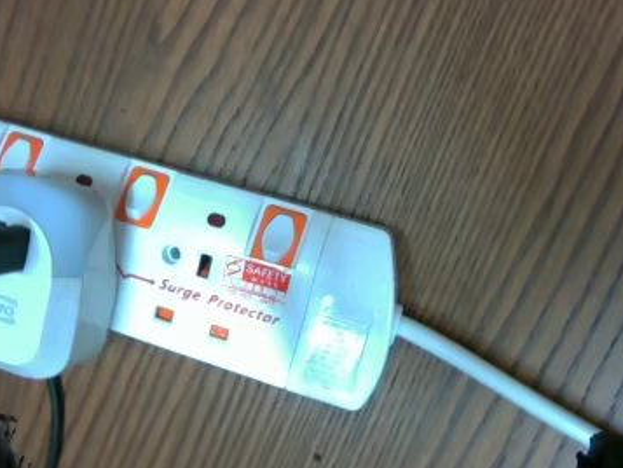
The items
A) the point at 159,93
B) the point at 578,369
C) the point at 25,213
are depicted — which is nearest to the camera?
the point at 25,213

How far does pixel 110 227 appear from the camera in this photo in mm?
201

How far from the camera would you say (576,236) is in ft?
0.677

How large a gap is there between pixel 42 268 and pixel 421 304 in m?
0.135

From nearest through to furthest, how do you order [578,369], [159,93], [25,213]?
[25,213] < [578,369] < [159,93]

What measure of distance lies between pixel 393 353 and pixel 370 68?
0.361ft

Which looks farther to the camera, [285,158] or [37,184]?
[285,158]

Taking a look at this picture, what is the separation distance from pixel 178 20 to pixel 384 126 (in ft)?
0.306

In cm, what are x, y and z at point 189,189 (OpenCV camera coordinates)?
(-4.5, -1.6, 20.9)

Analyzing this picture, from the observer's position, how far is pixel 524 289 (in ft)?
0.692

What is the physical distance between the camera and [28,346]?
183 mm

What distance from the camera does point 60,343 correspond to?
18.5 cm

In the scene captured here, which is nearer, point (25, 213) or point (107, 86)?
point (25, 213)

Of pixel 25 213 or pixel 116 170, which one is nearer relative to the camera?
pixel 25 213

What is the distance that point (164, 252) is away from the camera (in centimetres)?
20.7

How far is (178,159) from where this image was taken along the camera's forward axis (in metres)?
0.232

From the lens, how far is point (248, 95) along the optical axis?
0.739ft

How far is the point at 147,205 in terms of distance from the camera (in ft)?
0.684

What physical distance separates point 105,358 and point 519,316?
0.173 meters

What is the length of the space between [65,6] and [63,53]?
1.9cm

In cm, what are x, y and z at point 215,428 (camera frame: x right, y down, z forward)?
(-4.1, 8.3, 23.8)

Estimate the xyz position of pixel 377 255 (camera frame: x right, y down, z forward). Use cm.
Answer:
(2.3, 0.8, 19.5)

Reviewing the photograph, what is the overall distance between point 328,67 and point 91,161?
97 mm
